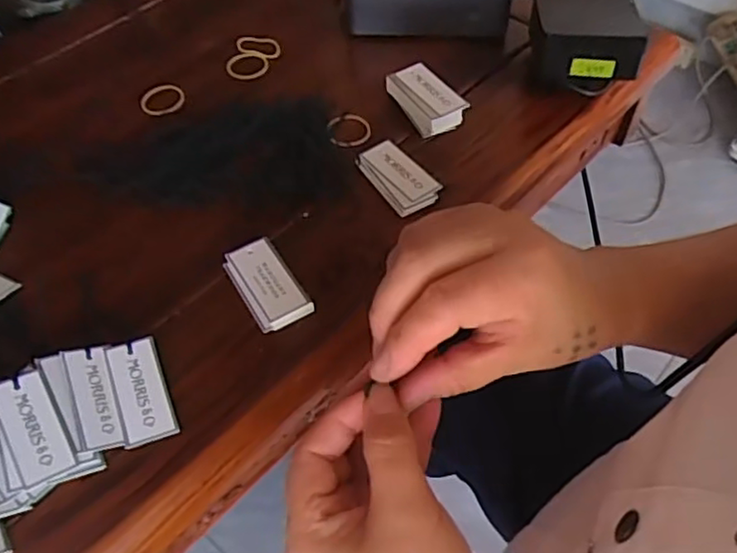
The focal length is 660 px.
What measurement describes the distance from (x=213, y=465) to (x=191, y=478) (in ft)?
0.04

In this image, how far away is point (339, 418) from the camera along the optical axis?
10.63 inches

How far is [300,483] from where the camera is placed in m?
0.26

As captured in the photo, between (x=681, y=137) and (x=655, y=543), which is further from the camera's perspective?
(x=681, y=137)

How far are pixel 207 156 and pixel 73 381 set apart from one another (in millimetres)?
182

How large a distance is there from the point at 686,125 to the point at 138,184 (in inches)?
58.08

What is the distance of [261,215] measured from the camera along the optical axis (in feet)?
1.37

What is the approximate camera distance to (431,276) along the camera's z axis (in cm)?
25.7

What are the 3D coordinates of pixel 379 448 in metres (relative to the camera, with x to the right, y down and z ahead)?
(0.004, 0.064, 0.246)

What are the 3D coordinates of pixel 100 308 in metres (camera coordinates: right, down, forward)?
(-0.156, 0.019, 0.380)

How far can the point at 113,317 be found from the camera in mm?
378

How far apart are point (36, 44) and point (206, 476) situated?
431 mm

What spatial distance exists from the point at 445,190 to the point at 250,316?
149mm

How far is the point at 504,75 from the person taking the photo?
0.50m

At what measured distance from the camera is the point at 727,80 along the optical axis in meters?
1.53

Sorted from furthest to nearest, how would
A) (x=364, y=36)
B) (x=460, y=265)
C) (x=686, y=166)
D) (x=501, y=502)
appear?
(x=686, y=166), (x=501, y=502), (x=364, y=36), (x=460, y=265)

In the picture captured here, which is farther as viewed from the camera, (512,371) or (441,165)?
(441,165)

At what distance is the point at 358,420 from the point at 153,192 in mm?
242

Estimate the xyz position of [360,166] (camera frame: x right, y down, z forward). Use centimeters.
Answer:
(-0.5, -7.4, 44.4)

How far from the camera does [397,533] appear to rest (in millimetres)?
232

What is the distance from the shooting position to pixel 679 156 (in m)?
1.50

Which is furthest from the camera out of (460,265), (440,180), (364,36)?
(364,36)
